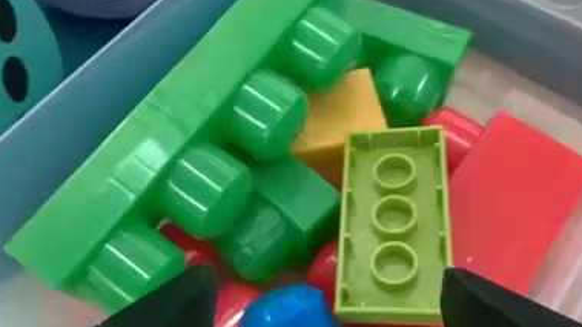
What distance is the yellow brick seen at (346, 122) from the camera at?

Roughly 18.1 cm.

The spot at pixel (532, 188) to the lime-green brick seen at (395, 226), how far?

About 5.0 cm, straight-line.

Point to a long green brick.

(200, 152)

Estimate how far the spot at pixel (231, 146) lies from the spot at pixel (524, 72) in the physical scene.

About 14.3 cm, straight-line.

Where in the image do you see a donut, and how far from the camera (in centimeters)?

I don't see any donut in this image.

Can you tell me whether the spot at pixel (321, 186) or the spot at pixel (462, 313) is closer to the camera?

The nearer one is the spot at pixel (462, 313).

